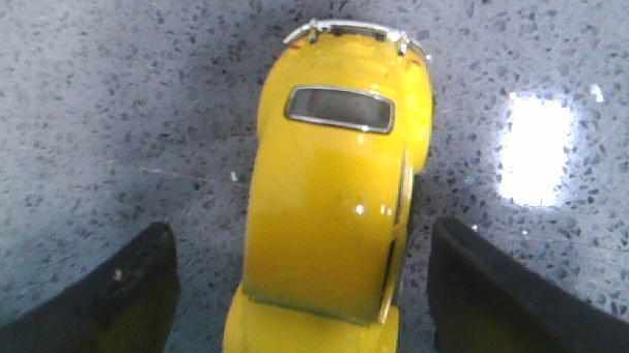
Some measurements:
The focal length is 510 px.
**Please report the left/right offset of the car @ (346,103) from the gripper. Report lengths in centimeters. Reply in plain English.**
Compared with the fingertips, the car @ (346,103) sits off to the side by 1.1 cm right.

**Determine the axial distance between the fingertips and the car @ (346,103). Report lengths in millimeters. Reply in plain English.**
Looking down the gripper's axis, the fingertips are behind the car @ (346,103) by 11 mm.

